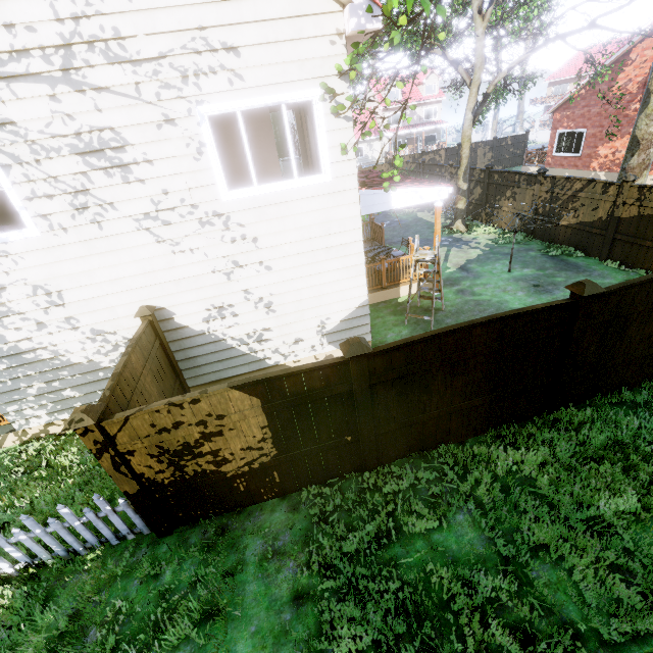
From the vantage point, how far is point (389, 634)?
11.9 feet

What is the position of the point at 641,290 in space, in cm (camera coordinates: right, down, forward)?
(469, -54, 486)

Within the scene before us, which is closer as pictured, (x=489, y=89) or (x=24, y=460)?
(x=24, y=460)

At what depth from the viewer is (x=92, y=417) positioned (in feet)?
12.1

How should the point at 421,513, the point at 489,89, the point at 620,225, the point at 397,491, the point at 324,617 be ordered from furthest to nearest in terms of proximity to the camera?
the point at 489,89 > the point at 620,225 > the point at 397,491 > the point at 421,513 > the point at 324,617

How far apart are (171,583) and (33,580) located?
7.12 ft

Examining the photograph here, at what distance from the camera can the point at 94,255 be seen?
5.74 m

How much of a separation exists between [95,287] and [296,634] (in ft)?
20.3

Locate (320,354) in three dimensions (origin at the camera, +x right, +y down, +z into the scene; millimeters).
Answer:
(-135, 676, 7867)

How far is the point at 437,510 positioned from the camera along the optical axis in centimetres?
457

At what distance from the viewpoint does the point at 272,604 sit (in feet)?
13.3

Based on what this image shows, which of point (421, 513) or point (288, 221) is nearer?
point (421, 513)

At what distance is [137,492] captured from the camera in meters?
4.40

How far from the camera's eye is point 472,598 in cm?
372

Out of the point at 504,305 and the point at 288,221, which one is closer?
the point at 288,221

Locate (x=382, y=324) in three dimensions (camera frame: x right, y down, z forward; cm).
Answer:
(157, -4, 921)

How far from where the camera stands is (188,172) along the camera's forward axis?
547 centimetres

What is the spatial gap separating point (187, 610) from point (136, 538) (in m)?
1.52

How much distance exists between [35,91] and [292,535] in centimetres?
726

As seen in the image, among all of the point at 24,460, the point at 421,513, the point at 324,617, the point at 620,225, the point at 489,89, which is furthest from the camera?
the point at 489,89

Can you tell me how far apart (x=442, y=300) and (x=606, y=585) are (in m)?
6.56

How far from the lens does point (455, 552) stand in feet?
13.9

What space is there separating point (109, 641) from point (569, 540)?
576 centimetres
